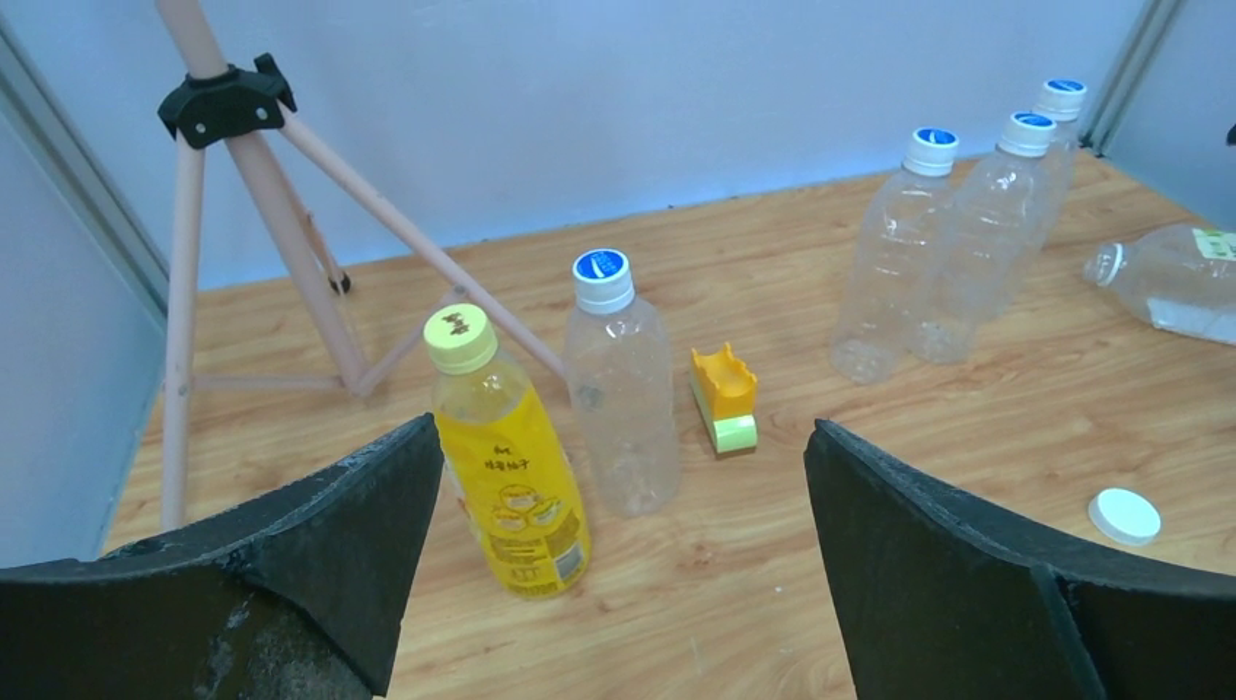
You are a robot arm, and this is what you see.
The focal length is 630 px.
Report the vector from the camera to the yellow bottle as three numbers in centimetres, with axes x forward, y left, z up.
[31.9, 6.2, -5.8]

